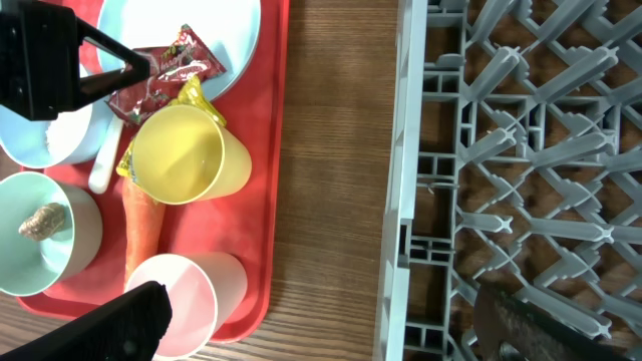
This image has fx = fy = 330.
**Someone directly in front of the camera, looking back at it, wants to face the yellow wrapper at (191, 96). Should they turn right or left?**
right

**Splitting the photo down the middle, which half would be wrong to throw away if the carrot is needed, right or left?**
left

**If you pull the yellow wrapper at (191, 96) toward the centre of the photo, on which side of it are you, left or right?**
right

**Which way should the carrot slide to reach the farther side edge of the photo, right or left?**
right

